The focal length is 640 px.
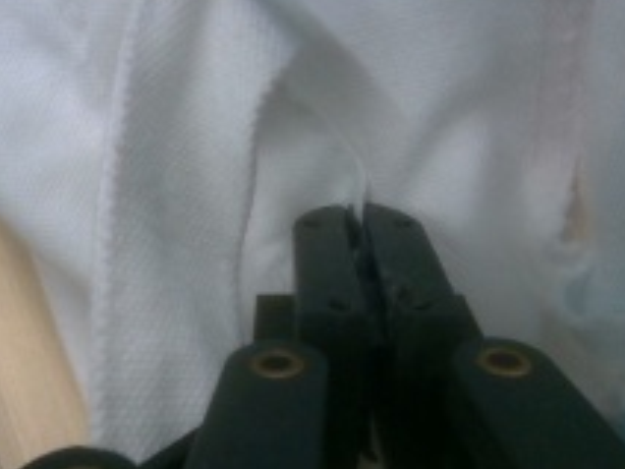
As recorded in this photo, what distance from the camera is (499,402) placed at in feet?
0.206

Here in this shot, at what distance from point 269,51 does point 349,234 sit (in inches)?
1.15

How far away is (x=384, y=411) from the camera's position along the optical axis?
7.8cm

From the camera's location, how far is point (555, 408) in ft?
0.203

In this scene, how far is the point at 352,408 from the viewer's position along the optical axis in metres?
0.077

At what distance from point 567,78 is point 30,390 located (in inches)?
4.63

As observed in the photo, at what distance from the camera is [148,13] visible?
8.4 cm

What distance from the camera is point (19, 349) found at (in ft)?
0.443

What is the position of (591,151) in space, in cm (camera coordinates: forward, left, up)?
(9.8, -4.2, 1.3)

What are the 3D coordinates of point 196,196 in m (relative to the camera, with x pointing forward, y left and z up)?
(0.091, 0.017, 0.006)

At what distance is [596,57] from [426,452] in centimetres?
6.2

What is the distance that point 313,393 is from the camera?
0.064m

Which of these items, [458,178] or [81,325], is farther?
[81,325]

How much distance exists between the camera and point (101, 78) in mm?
90

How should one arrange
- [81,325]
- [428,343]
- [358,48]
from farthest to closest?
1. [81,325]
2. [358,48]
3. [428,343]

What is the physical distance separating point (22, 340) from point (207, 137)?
0.075 metres

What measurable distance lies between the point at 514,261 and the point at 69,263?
0.224ft

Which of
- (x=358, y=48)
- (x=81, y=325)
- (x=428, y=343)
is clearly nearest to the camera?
(x=428, y=343)

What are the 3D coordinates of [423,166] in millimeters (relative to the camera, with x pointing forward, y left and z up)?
(100, -17, 11)

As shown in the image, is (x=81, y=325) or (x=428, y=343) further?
(x=81, y=325)

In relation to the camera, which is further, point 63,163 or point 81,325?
point 81,325

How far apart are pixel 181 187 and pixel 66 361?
0.212 ft

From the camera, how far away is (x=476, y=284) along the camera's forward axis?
0.328ft
